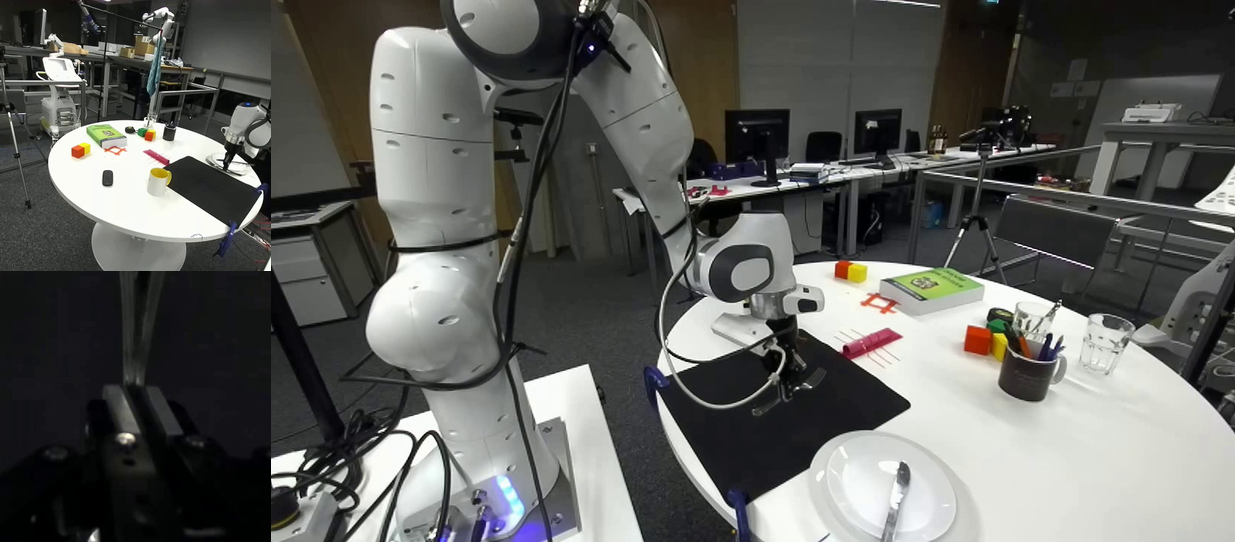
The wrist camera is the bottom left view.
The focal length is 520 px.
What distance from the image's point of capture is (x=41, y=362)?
25.8 cm

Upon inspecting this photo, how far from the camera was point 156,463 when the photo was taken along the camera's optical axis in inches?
4.98

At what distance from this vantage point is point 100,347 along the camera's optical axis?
25.5cm

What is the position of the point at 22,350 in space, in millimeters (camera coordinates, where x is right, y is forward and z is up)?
(-57, 255, 28)

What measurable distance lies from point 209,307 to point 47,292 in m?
0.08

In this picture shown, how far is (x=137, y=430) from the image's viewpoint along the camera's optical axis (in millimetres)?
141

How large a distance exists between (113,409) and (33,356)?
0.368ft

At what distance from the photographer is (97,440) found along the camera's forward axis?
0.14 meters

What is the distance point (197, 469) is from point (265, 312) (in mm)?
141

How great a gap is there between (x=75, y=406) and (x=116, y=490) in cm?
16.3

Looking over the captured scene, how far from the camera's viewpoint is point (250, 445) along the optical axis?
27.8 centimetres

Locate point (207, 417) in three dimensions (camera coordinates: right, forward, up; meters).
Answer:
(0.035, 0.271, -0.005)

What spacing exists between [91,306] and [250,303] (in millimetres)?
73

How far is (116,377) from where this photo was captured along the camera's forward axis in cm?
26.2

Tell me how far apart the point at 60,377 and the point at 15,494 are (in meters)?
0.16

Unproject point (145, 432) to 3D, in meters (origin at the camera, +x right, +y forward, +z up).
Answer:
(0.002, 0.143, -0.007)

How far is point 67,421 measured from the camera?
0.27 m

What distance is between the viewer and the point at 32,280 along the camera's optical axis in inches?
9.41
